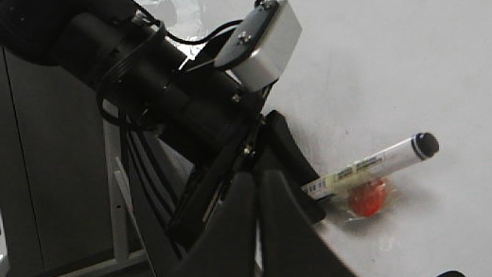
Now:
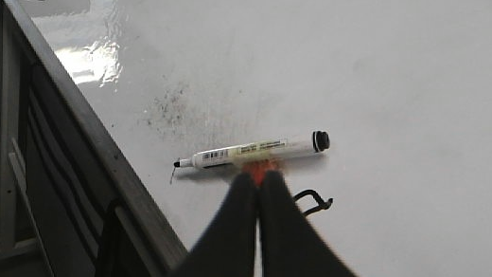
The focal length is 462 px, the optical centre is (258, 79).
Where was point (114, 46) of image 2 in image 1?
hidden
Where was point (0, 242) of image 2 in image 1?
[115, 254]
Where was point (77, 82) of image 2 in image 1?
hidden
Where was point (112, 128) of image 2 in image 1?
hidden
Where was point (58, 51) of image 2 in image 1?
hidden
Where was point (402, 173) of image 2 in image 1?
out of view
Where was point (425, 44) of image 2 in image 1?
out of view
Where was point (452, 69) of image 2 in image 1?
out of view
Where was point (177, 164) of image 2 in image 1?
hidden
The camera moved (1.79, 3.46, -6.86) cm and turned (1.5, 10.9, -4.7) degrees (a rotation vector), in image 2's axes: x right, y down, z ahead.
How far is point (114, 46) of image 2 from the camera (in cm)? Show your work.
Same point in image 1: hidden, so can't triangulate
Depth by eye ~ 56.8 cm
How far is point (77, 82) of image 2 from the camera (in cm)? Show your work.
Same point in image 1: hidden, so can't triangulate
Depth by eye ~ 56.1 cm
